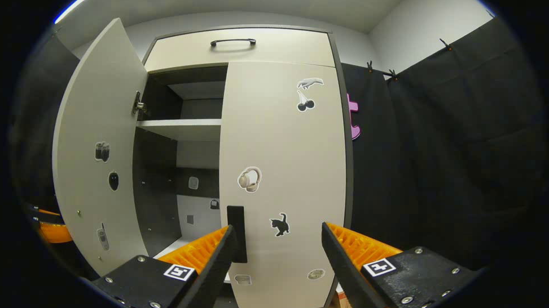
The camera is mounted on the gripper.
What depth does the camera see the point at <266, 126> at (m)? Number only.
0.337
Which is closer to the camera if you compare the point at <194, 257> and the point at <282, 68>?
point at <194, 257>
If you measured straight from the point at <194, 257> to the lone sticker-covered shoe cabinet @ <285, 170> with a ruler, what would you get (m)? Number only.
0.256
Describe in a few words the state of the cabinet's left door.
Swung wide open
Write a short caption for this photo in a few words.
Robot gripper facing a sticker-decorated white cabinet
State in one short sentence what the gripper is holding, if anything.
The gripper isn't holding anything between its fingers.
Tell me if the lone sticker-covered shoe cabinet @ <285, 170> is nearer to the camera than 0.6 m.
Yes
